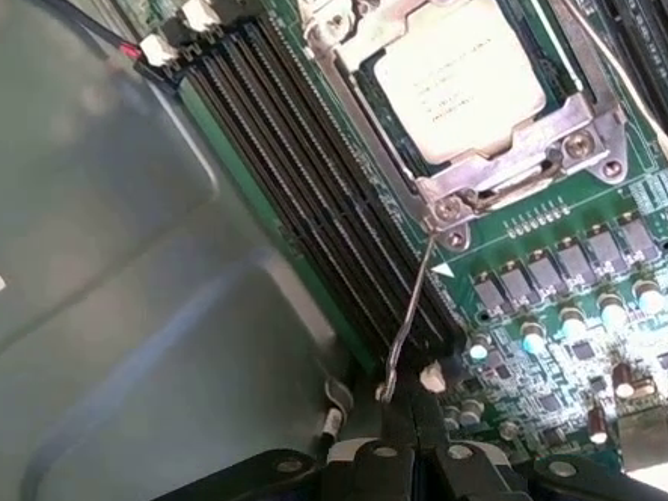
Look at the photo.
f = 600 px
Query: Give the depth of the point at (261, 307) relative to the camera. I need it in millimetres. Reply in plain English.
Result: Somewhere near 221 mm.
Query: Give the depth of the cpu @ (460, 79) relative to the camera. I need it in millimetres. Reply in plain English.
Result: Somewhere near 179 mm.
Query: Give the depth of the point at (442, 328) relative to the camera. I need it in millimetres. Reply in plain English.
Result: Somewhere near 223 mm.
